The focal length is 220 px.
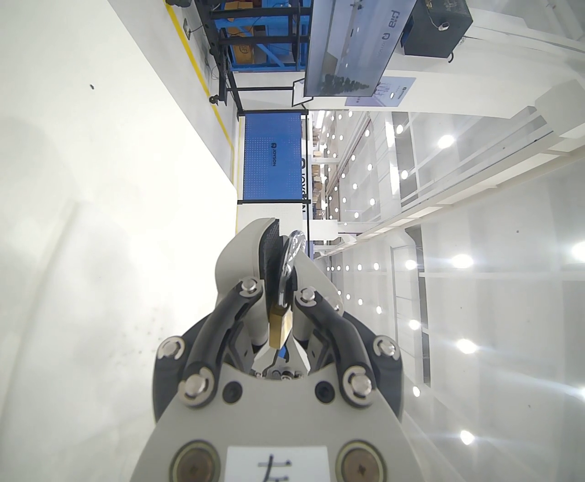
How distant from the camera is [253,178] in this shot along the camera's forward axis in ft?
10.712

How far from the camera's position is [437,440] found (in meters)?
3.679

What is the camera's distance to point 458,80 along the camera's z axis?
2422mm

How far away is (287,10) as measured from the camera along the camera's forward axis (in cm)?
163.4

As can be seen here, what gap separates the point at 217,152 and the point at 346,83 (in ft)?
5.246

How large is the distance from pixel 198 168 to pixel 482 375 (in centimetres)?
475.3

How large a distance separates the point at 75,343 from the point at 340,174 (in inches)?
264.37

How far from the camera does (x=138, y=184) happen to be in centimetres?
24.9

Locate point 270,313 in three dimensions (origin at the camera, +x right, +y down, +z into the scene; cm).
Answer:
(-0.7, 4.1, 12.3)

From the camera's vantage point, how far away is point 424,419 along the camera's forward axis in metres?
3.995

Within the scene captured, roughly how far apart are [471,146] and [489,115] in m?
0.494

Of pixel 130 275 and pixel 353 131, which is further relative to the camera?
pixel 353 131

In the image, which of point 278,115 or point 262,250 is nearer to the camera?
point 262,250

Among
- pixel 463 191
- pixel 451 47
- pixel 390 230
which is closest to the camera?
pixel 451 47

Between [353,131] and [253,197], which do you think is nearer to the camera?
[253,197]

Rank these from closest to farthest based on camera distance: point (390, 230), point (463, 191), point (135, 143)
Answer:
point (135, 143) → point (463, 191) → point (390, 230)

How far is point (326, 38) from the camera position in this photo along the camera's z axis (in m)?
1.822

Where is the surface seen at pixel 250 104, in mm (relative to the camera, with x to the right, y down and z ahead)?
(-496, -2048, 3216)

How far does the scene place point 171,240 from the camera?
1.070 feet

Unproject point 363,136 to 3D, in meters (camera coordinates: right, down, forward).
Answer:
(2.085, -2.741, 5.636)

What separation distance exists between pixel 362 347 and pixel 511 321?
169.13 inches

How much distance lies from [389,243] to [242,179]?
12.708 feet

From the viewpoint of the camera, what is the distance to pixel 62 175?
16.0 cm
